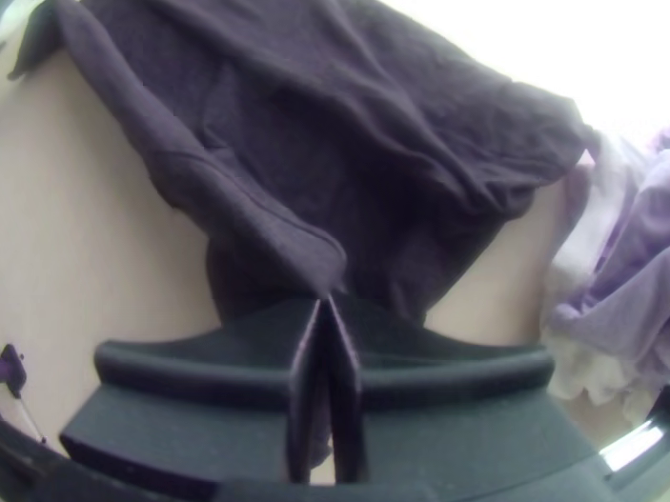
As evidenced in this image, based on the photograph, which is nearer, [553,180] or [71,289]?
[553,180]

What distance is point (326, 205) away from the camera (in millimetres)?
207

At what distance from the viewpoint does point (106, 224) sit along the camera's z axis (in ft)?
0.74

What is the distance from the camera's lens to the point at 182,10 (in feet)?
0.76

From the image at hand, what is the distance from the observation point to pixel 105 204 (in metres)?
0.23

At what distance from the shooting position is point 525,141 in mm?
191

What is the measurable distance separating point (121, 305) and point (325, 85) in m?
0.23

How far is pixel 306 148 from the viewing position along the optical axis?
0.702 feet

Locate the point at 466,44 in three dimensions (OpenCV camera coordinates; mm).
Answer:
(128, -192, 248)

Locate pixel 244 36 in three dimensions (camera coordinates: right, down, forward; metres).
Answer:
(-0.078, -0.181, 0.228)

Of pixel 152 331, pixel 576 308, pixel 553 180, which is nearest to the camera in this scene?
pixel 576 308

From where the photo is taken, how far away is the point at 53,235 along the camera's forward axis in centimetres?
22.6

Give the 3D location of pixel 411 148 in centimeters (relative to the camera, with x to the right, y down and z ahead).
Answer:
(4.6, -6.1, 18.6)

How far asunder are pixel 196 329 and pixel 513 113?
27.5 centimetres

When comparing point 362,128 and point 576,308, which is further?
point 362,128

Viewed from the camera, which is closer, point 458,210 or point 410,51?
point 458,210

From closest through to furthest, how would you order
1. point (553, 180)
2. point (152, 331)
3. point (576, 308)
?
point (576, 308)
point (553, 180)
point (152, 331)

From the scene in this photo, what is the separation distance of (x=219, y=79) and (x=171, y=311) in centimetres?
18.5

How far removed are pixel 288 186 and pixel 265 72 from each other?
0.09m

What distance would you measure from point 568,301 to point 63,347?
1.282ft

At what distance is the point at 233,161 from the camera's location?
0.21 meters

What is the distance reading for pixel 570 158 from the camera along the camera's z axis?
0.589 feet

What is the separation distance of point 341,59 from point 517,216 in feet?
0.57
